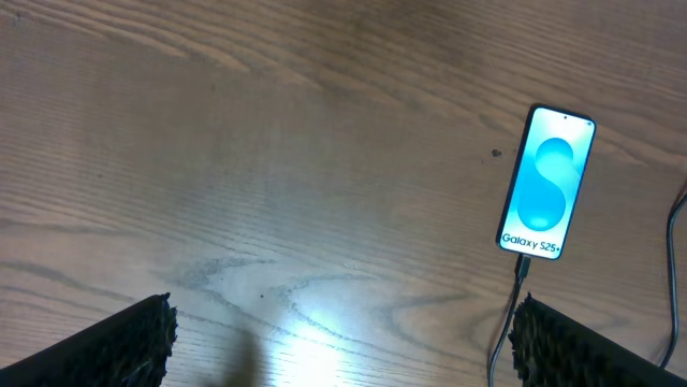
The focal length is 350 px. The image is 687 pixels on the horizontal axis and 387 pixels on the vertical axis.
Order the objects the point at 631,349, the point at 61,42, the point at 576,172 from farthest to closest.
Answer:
the point at 631,349, the point at 576,172, the point at 61,42

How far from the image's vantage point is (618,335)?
41.0 cm

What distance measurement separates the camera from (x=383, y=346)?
15.14 inches

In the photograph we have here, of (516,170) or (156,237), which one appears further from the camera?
(516,170)

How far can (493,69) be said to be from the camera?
369 millimetres

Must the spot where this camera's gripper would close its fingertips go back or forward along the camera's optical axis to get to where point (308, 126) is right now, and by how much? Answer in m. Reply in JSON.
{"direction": "forward", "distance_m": 0.261}

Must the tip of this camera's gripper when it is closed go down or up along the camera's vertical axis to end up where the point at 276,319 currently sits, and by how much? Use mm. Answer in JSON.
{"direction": "down", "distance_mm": 100}

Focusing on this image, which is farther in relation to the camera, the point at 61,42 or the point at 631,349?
the point at 631,349

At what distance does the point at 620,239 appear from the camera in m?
0.400

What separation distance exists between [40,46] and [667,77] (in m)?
0.652

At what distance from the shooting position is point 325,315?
1.232ft

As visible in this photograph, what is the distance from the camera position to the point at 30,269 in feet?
1.129

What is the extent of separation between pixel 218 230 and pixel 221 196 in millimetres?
36

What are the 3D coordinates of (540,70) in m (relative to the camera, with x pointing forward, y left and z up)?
(0.373, -0.210, 0.133)

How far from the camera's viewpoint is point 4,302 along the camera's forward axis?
1.131ft

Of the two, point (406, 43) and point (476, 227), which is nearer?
point (406, 43)

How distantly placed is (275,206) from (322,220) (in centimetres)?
5.1

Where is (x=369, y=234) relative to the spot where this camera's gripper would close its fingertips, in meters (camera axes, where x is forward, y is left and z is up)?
(0.277, -0.026, -0.010)

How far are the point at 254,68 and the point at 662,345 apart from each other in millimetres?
568

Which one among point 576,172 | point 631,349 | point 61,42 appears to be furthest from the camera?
point 631,349

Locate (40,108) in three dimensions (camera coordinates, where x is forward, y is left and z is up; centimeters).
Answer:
(33.1, 29.4, 8.2)

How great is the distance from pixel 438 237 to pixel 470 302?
85mm

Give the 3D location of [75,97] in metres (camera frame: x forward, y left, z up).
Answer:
(0.333, 0.261, 0.093)

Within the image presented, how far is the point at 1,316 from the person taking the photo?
34.6cm

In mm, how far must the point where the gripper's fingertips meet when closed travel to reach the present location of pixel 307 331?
305

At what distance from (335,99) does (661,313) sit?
45.9cm

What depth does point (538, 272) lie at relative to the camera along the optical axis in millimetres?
394
